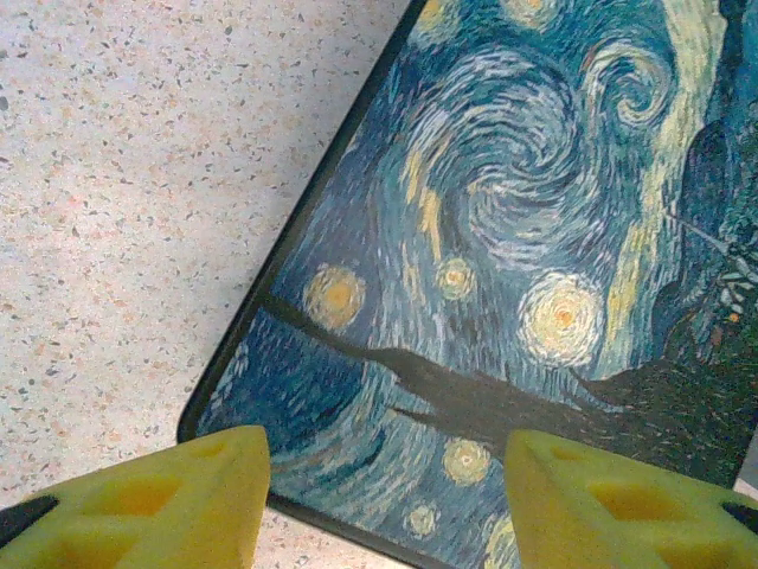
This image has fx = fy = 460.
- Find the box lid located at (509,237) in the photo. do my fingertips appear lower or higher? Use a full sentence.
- The fingertips are lower in the photo.
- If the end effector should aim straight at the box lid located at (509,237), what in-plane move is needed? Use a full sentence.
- Pointing the fingers straight at the box lid located at (509,237) calls for a shift of 3.9 centimeters to the right and 1.9 centimeters up.
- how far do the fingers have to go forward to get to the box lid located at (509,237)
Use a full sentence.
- The gripper's remaining advance to be level with the box lid located at (509,237) is 7.1 centimeters.
